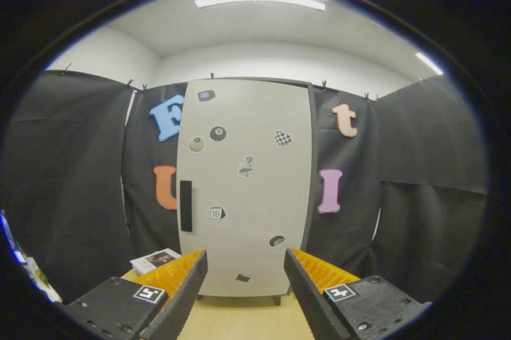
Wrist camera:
- Which has the lower depth value, the flat printed booklet or the black vertical handle?
- the black vertical handle
- Tell me if the tall pale shoe cabinet is wider than 20 cm.
- yes
- What distance is there between the tall pale shoe cabinet near (247, 205) and the black vertical handle near (185, 206)?
- 17.0 cm
- Give the depth of the tall pale shoe cabinet relative to the camera.
- 45.4 cm
